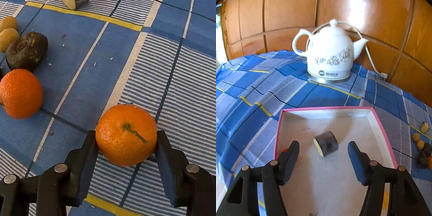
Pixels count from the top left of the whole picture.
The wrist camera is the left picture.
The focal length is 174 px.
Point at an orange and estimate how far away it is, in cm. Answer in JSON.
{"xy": [126, 134], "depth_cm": 10.2}
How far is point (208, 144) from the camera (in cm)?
12.3
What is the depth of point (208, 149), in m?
0.121
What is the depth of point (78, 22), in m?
0.170
